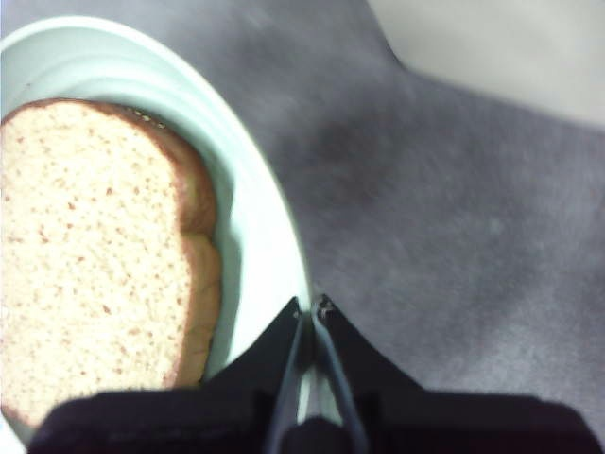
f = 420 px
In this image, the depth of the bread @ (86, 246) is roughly 7 inches.
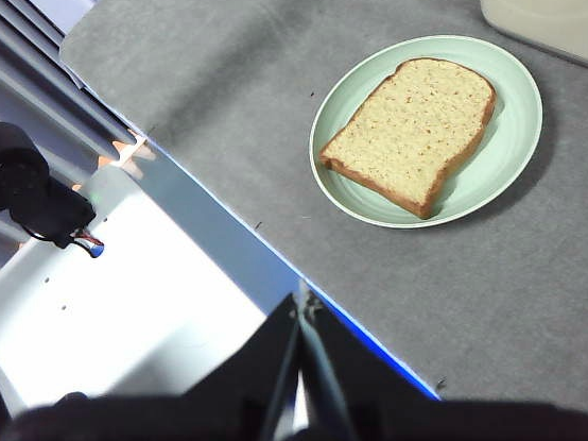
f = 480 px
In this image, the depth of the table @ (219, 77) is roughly 23 inches.
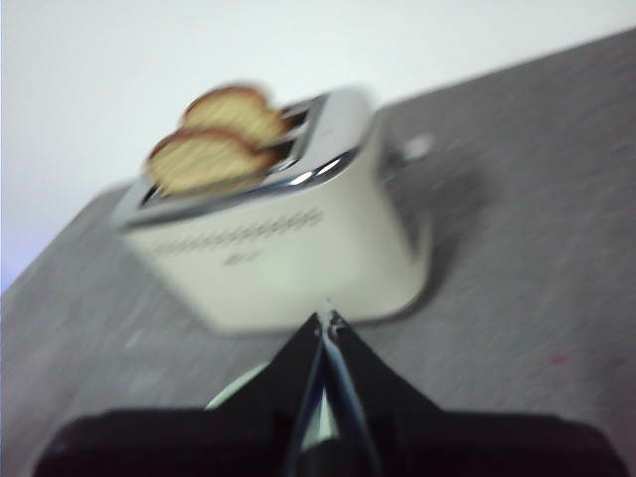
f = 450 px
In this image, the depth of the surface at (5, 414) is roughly 22 inches.
